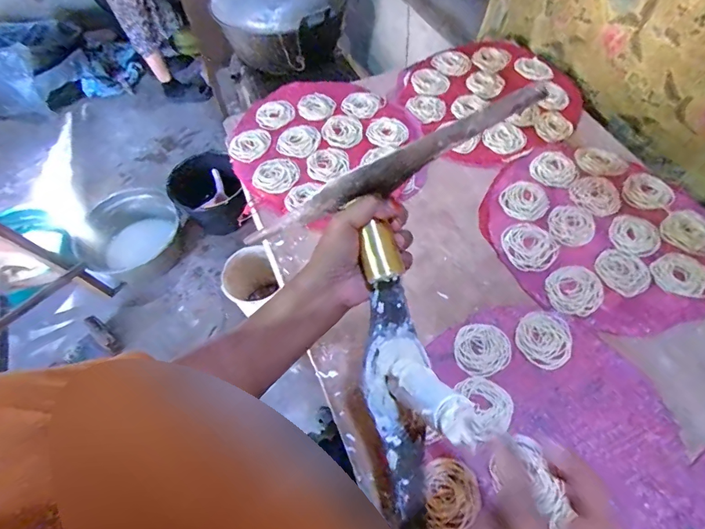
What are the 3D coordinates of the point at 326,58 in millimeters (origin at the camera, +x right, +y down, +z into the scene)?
(-95, -742, 1474)

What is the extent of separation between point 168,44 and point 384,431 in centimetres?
260.0

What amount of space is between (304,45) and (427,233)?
1032 mm

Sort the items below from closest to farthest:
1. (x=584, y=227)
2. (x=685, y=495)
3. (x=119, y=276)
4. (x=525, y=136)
(x=685, y=495) → (x=584, y=227) → (x=525, y=136) → (x=119, y=276)

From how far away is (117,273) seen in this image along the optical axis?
5.573ft

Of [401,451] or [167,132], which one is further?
[167,132]

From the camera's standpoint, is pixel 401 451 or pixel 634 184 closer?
pixel 401 451

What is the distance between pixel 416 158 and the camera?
0.324m

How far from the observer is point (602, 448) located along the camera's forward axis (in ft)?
1.580

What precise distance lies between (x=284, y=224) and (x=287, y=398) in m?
1.216

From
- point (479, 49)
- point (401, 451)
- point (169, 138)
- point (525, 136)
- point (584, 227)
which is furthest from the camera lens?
point (169, 138)

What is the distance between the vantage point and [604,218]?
0.648 metres

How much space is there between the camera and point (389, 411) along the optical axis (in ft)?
1.239

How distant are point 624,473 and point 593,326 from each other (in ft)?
0.597

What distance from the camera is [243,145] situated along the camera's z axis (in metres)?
0.758

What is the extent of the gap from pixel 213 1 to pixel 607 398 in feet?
5.458

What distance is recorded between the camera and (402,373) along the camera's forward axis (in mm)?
353

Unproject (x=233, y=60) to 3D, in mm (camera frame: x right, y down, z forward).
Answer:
(-451, -776, 1558)

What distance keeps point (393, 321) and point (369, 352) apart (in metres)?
0.037

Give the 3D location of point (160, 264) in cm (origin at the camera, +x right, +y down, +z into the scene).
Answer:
(-81.9, -0.1, 175.0)

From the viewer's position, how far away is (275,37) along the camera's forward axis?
4.325 ft

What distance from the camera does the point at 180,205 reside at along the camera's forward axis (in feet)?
5.870

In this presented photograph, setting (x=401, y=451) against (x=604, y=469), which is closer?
(x=401, y=451)
